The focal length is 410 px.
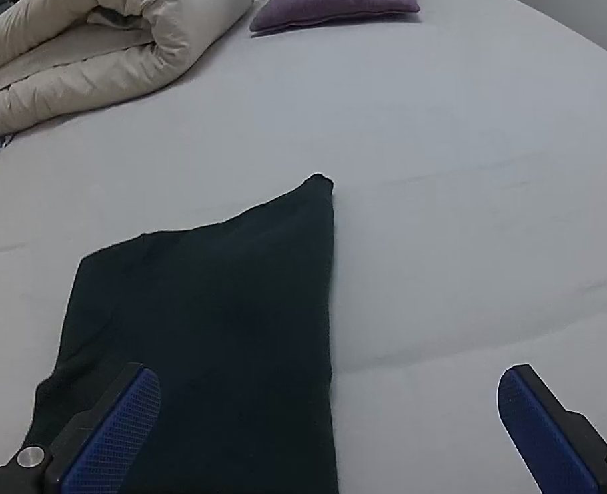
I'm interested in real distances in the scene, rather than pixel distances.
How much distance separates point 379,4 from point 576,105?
0.50m

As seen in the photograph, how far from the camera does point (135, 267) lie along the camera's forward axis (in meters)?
0.37

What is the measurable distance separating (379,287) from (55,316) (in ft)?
1.07

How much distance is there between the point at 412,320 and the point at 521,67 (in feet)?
1.68

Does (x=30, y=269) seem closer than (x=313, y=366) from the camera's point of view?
No

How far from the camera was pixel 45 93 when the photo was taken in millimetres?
750

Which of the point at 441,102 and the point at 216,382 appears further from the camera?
the point at 441,102

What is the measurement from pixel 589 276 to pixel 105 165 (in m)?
0.64

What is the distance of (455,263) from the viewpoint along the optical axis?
331 mm

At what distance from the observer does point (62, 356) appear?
0.31 metres

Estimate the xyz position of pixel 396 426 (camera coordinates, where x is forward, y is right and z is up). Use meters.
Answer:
(0.248, 0.060, -0.118)

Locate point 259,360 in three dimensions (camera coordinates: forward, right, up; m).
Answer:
(0.278, -0.031, -0.079)

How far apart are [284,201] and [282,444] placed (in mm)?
235

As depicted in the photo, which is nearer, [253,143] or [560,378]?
[560,378]

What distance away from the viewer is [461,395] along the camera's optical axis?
252mm

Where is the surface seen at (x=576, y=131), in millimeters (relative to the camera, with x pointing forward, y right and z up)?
(417, 336, 146)

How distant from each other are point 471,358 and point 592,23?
1980mm

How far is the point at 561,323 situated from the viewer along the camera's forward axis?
0.27m

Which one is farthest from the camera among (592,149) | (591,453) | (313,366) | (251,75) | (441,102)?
(251,75)

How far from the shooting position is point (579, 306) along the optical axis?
10.64 inches

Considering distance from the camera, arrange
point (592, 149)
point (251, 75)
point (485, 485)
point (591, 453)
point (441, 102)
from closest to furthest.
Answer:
point (591, 453) < point (485, 485) < point (592, 149) < point (441, 102) < point (251, 75)

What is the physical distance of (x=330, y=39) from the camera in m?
0.78

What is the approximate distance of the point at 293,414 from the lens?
0.808 ft
